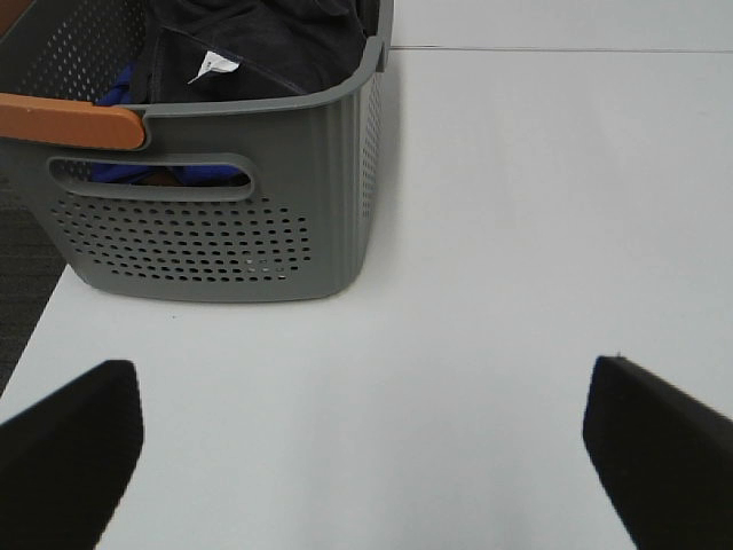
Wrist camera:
Question: What's the distance between the orange handle near (68, 122) and the grey perforated basket near (230, 240)? [centimeters] No need to be exact.
Answer: Around 12cm

Question: Camera distance of the dark charcoal towel near (258, 40)? [centimeters] No need to be exact.
Answer: Around 52cm

Question: I need to know which of the orange handle near (68, 122) and the grey perforated basket near (230, 240) is farther from the camera.
Answer: The grey perforated basket

Question: the depth at the surface at (569, 303)? [centimeters] No need to be exact.
Answer: Around 45cm

Question: What's the camera-distance offset of the surface at (633, 281) beyond the surface at (503, 518)? [centimeters] No need to be exact.
Answer: Around 12cm

Question: Is it more than 13cm from the camera to the surface at (149, 149)?
Answer: Yes

Question: Identify whichever of the surface at (609, 175) and the surface at (456, 415) lies farther from the camera.
Answer: The surface at (609, 175)

Question: Tell me the distance from the viewpoint to the surface at (37, 196). [centimeters] No need to be exact.
Answer: Around 36cm

